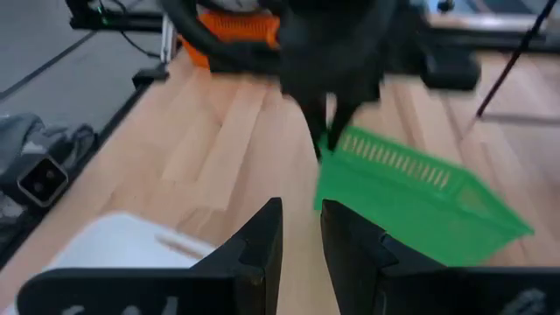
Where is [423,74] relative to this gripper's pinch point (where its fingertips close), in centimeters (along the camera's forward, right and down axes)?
(6.9, 8.0, -7.2)

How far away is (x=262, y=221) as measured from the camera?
0.270 feet

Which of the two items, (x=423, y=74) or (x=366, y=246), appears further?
(x=423, y=74)

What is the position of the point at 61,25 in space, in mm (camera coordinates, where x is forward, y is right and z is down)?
(2656, -2052, -1262)

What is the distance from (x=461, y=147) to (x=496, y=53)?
305 mm

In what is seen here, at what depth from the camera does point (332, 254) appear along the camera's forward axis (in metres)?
0.092

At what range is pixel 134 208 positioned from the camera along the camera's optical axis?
314 millimetres

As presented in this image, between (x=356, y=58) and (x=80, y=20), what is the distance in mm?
729

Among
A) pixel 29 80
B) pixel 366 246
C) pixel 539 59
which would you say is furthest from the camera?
pixel 29 80

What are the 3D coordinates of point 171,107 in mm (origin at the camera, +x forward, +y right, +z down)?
(437, -167, -81)

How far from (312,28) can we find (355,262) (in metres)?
0.118

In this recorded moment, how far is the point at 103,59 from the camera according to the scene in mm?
2223

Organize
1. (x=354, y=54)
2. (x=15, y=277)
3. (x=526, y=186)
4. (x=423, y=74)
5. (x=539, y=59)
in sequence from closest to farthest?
(x=354, y=54)
(x=423, y=74)
(x=15, y=277)
(x=526, y=186)
(x=539, y=59)

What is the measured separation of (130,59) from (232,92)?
7.142ft

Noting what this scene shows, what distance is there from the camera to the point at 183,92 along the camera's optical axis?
1.524ft

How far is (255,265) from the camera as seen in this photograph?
0.192 feet

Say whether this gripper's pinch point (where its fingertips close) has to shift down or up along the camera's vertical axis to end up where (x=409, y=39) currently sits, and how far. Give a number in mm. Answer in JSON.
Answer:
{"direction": "up", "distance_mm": 93}

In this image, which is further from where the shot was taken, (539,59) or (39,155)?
(539,59)

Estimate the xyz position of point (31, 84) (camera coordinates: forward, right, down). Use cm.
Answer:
(200.4, -176.6, -53.5)

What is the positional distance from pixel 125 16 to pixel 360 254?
0.764 metres

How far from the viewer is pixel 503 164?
35.1cm

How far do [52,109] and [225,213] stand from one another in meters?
2.052

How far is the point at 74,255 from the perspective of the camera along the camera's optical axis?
198mm

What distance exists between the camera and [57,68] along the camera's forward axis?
214.7 cm

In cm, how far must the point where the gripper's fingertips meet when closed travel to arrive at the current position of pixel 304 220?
19.9

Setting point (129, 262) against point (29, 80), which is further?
point (29, 80)

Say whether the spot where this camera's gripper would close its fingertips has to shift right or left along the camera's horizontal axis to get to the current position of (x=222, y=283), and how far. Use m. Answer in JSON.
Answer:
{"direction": "left", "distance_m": 0.018}
